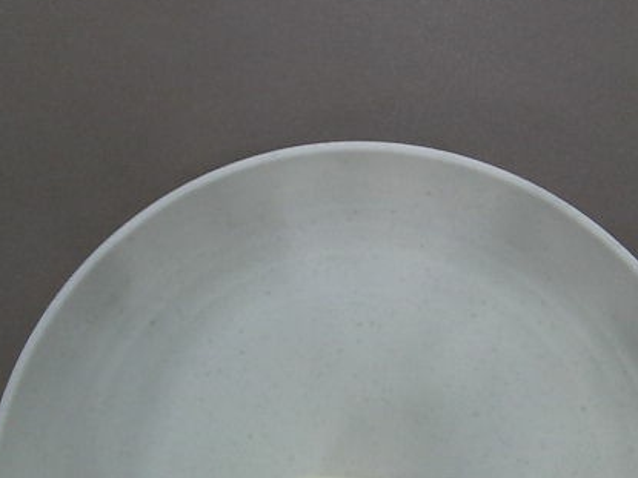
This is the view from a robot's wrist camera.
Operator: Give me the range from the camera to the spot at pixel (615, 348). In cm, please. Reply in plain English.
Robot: The z-distance from the camera to the spot at pixel (615, 348) is 19.7 centimeters.
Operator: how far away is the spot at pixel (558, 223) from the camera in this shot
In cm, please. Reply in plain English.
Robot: The spot at pixel (558, 223) lies at roughly 19.4 centimeters from the camera.
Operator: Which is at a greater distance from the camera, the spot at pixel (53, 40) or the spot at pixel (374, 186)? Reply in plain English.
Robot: Comparing the spot at pixel (374, 186) and the spot at pixel (53, 40), the more distant object is the spot at pixel (53, 40).
